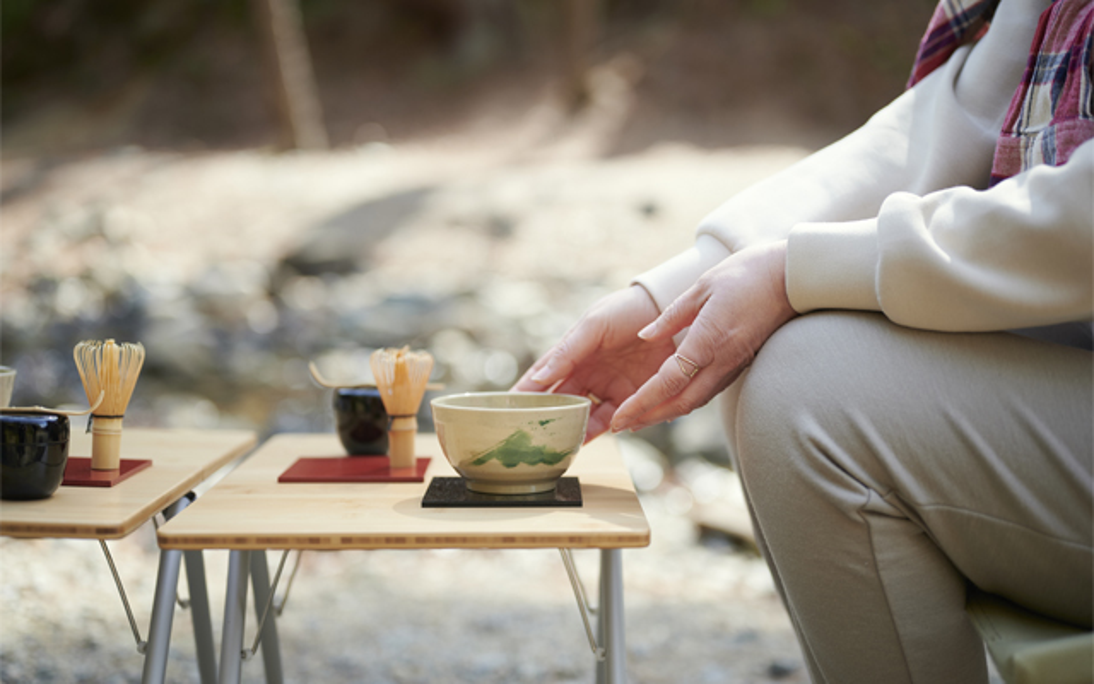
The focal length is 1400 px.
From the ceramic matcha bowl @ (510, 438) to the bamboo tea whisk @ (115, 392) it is 33 cm.
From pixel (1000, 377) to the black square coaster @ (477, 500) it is 39 cm.
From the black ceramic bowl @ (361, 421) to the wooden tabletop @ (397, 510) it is 23 cm.
